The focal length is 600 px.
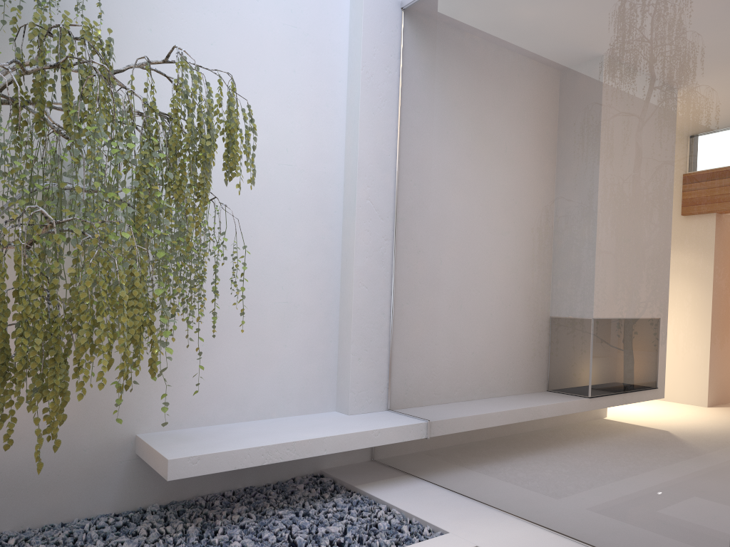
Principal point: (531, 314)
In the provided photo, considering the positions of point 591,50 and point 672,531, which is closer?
point 672,531

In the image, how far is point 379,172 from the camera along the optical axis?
4063 millimetres

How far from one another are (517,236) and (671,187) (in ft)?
3.20

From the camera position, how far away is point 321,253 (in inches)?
157

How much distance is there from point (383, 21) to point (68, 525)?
347 cm

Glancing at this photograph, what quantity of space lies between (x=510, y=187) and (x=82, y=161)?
7.27 ft

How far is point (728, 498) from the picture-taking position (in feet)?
7.69

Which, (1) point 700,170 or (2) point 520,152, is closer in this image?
(1) point 700,170

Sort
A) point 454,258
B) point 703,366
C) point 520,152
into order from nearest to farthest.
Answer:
point 703,366
point 520,152
point 454,258

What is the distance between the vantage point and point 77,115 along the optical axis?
6.69ft

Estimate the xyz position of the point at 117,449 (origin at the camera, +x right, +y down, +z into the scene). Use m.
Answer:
(-2.24, 0.74, 3.25)

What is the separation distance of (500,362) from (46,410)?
1983mm

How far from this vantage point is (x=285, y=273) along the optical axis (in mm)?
3838

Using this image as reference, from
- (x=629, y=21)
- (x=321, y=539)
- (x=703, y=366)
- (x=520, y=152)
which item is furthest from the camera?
(x=520, y=152)

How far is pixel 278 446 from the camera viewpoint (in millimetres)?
3171

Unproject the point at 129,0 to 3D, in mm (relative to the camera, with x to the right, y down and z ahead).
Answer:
(-2194, -1678, 3204)

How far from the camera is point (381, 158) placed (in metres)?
4.07

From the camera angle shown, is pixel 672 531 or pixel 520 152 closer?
pixel 672 531

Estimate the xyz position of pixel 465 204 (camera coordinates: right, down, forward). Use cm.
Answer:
(-42, -65, 358)

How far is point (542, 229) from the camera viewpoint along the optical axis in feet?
10.2

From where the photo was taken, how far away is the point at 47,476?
3.04 metres

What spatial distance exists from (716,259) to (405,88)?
270 centimetres

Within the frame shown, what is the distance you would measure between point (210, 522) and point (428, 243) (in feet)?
6.45
